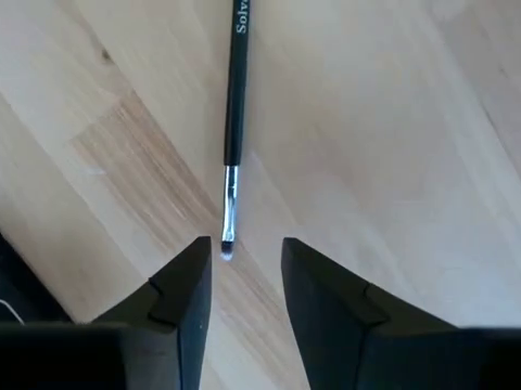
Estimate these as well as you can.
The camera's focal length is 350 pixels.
The thin dark-handled brush is at a depth of 13 centimetres.
For the fingers to point right at the thin dark-handled brush, the wrist-cam view says move up.
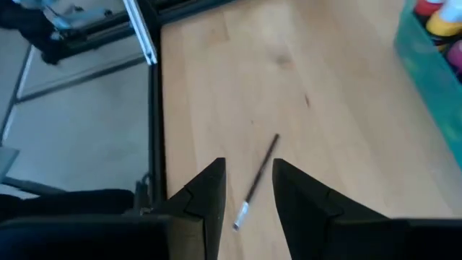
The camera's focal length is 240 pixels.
The teal tray at pixel (426, 65) is at a depth of 29 centimetres.
For the fingers to point right at the teal tray at pixel (426, 65), the wrist-cam view says move up.
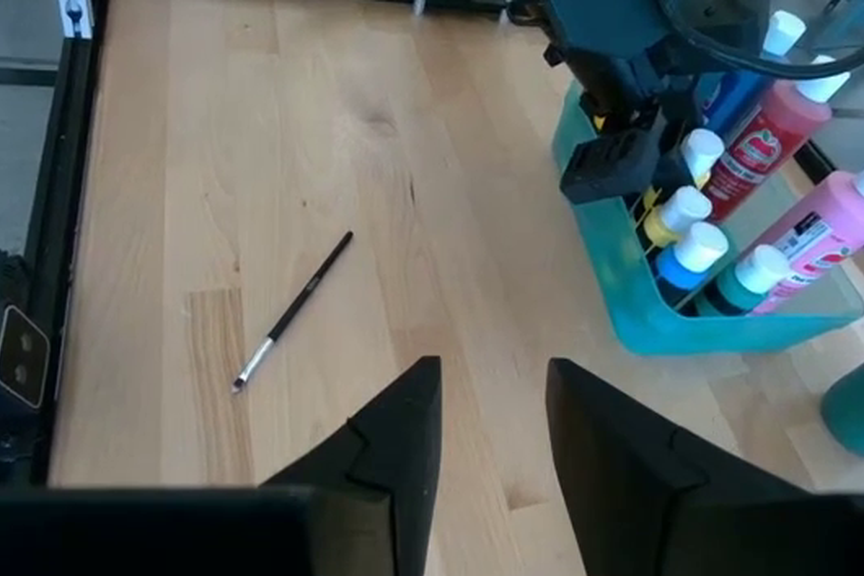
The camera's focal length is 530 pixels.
The teal tray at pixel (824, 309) is at a depth of 41 centimetres.
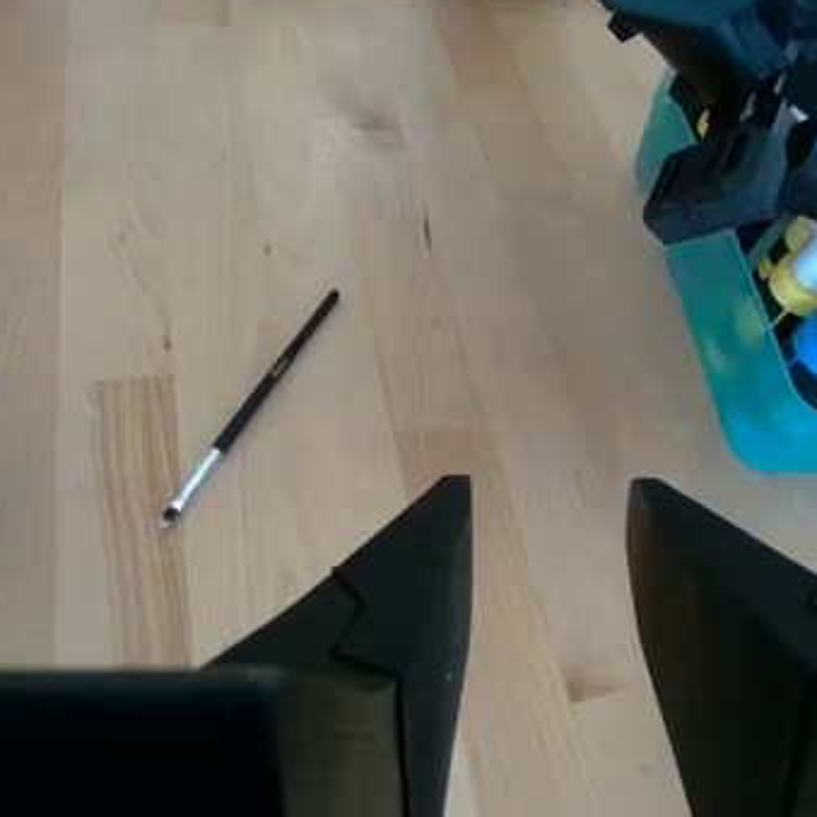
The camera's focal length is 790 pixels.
The teal tray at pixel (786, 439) is at a depth of 37 centimetres.
